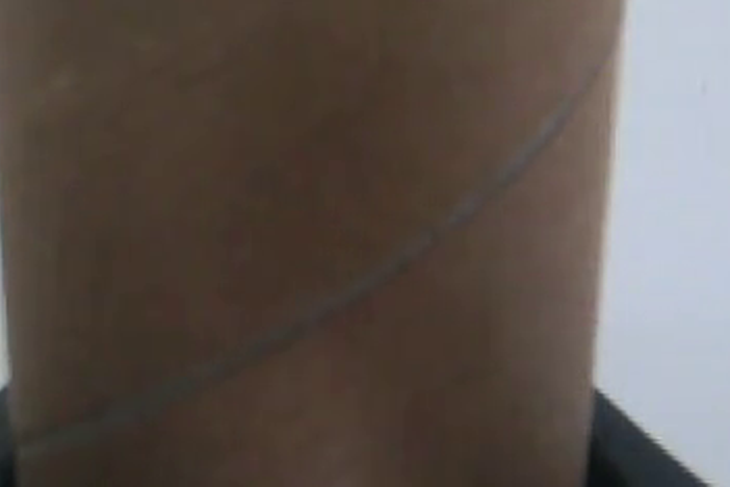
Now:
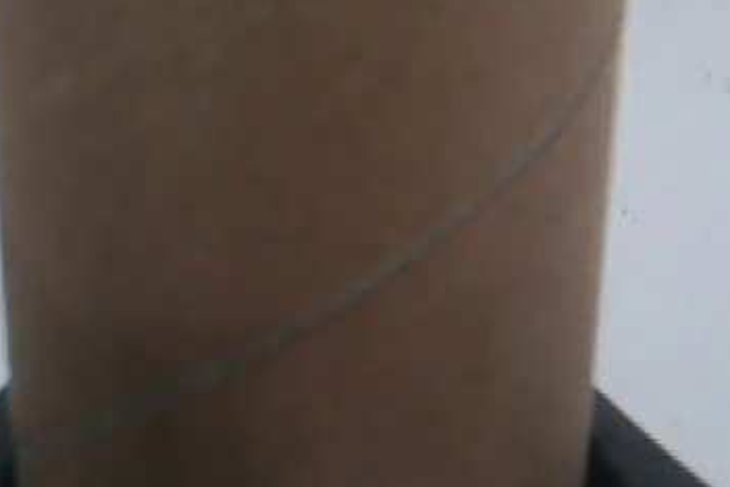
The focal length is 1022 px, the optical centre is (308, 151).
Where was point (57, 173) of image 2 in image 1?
moved
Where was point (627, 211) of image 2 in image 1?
out of view
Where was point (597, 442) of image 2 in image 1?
on the gripper
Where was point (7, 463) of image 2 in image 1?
on the gripper
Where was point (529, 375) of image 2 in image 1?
on the gripper
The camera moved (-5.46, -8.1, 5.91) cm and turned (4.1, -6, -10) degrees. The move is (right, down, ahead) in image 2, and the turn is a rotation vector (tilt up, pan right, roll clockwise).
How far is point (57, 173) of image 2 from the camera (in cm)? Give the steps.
Same point in image 1: it moved, so can't triangulate
Depth by eye ~ 7.1 cm
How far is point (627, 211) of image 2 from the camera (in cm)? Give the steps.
Same point in image 1: out of view, so can't triangulate
Depth by eye ~ 49.9 cm
